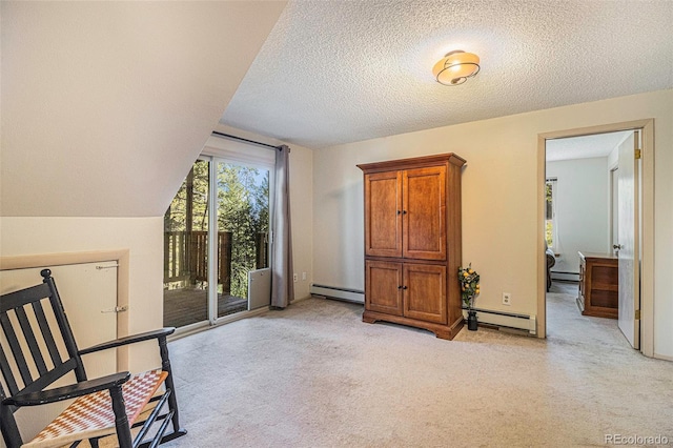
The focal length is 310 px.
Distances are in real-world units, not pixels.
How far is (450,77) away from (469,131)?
1.48 meters

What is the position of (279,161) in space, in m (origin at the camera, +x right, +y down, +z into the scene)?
(-0.78, -0.85, 4.20)

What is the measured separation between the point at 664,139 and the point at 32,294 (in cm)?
447

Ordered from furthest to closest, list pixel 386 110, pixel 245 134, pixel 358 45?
1. pixel 245 134
2. pixel 386 110
3. pixel 358 45

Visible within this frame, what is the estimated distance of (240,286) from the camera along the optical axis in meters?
3.90

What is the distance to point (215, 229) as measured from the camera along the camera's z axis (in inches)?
140

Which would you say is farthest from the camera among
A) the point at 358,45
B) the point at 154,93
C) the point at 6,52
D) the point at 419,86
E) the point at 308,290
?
the point at 308,290

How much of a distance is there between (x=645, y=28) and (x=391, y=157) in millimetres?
2558

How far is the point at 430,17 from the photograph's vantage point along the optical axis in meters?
1.75

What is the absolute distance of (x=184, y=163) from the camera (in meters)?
1.81

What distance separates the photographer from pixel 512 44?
2.00 m

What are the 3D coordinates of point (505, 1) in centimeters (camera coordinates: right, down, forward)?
(89, -117, 162)

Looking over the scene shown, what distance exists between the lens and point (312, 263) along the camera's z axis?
16.0 ft

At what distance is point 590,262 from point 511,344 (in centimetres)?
191

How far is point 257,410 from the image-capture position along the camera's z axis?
192 cm

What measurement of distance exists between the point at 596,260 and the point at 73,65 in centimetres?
510

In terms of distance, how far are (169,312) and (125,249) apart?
166cm

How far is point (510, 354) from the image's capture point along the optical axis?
106 inches

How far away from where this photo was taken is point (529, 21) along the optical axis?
1773 millimetres

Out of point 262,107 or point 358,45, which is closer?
point 358,45

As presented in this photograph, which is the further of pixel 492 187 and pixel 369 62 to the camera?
pixel 492 187

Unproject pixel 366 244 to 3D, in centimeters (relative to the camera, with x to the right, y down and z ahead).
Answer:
(35, 24, 362)

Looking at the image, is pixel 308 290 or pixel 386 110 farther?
pixel 308 290
